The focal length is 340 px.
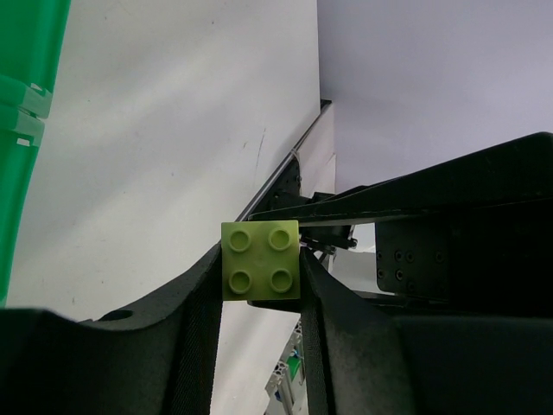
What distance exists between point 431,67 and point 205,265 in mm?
605

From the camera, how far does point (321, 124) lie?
2.267 feet

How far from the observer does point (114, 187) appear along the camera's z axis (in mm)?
290

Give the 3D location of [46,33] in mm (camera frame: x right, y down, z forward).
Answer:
(-118, -91, 173)

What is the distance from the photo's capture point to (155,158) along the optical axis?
323 millimetres

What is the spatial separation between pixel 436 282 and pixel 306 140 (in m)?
0.510

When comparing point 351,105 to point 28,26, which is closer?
point 28,26

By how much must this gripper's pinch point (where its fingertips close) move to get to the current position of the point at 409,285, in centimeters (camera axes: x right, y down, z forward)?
(7.4, 2.1, 2.2)

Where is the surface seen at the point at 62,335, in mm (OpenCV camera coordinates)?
(-26, 15, 41)

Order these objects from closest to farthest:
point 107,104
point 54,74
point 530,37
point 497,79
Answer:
point 54,74
point 107,104
point 530,37
point 497,79

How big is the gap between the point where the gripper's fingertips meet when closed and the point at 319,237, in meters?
0.346

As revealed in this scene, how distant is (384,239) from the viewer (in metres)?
0.188

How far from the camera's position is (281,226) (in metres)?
0.136

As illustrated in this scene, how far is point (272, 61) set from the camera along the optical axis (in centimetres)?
47.4

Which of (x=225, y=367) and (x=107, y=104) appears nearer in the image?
(x=107, y=104)

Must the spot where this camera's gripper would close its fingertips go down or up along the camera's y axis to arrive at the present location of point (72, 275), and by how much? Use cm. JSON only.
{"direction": "down", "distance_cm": 3.6}

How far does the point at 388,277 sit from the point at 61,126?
23.9 centimetres

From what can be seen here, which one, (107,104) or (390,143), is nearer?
(107,104)

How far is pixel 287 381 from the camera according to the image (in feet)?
2.953

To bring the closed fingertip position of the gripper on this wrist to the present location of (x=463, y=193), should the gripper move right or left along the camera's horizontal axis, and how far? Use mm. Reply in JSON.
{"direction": "right", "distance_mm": 76}

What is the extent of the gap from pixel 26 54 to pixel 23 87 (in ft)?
0.146

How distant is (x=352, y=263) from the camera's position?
1.056 meters

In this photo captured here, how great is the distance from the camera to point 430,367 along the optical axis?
31 millimetres

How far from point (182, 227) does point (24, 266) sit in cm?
16.7

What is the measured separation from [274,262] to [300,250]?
0.011 m

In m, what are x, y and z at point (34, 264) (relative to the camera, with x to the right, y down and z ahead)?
(-0.175, 0.039, 0.243)

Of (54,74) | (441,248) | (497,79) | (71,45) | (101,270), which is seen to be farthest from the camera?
(497,79)
